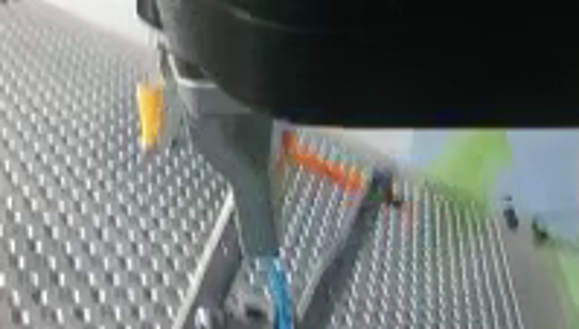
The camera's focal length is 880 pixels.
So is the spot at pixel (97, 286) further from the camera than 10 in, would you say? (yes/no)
yes
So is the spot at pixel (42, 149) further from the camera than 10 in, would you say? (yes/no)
yes
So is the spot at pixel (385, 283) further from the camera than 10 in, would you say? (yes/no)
yes
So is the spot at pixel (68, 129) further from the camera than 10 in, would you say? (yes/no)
yes
